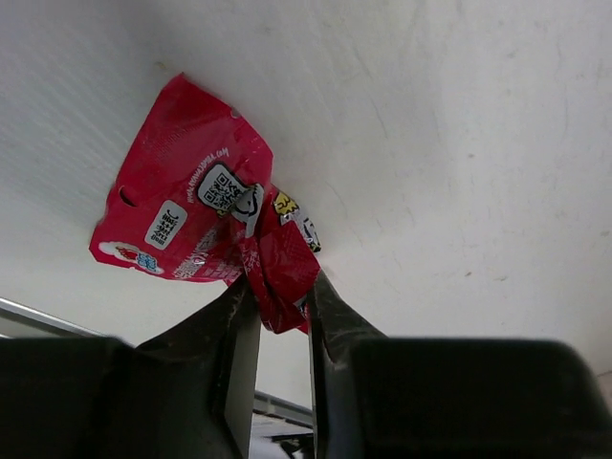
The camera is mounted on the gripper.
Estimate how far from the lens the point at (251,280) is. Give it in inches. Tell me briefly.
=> Looks like 4.7 inches.
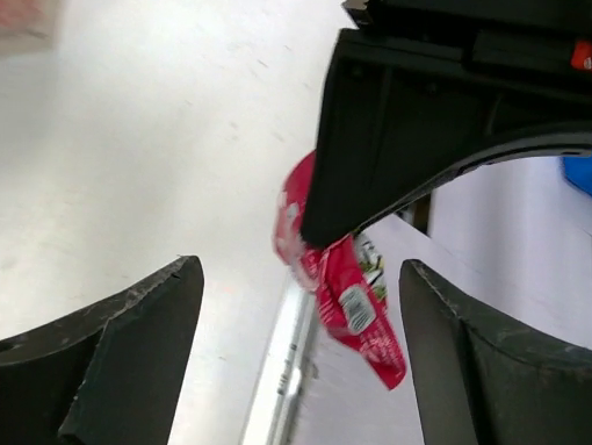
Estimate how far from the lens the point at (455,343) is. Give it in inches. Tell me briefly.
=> Looks like 3.5 inches.
